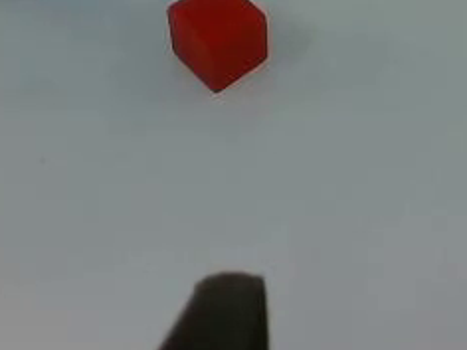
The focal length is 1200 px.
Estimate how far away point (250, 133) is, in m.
0.473
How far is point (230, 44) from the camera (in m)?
0.475
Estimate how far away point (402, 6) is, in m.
0.514
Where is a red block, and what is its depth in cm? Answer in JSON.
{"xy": [216, 24], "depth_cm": 47.5}
